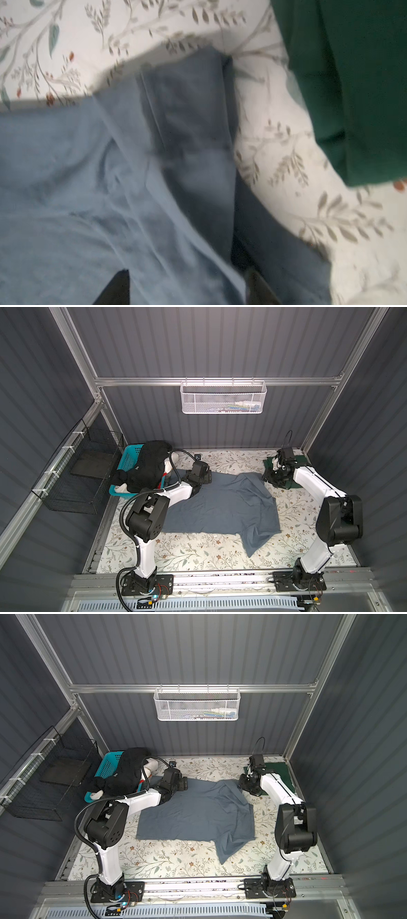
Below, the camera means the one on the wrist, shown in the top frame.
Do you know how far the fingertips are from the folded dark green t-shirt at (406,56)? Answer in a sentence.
That's about 15.1 centimeters.
